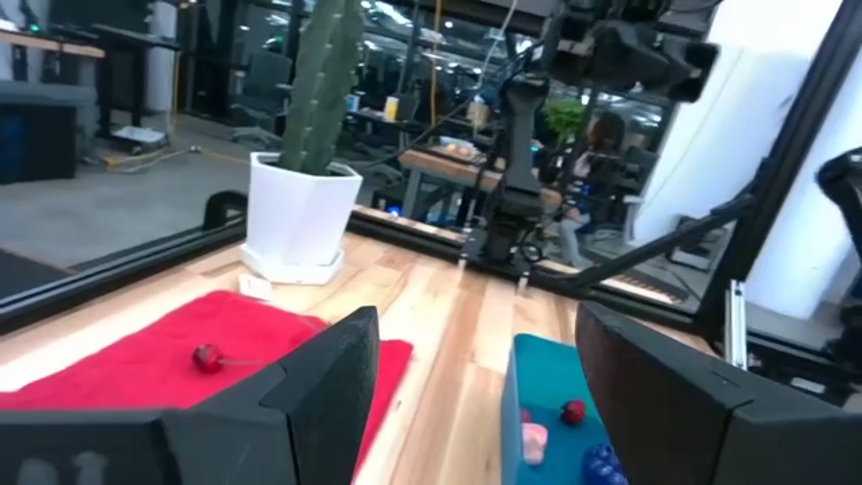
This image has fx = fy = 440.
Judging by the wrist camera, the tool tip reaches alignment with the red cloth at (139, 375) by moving down.
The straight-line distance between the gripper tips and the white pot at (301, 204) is 440 millimeters.
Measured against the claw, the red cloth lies left.
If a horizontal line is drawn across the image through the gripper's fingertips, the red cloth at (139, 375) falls below it.
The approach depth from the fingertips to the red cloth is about 185 millimeters.
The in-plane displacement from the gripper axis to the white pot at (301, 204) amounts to 169 millimeters to the left and 72 millimeters down.
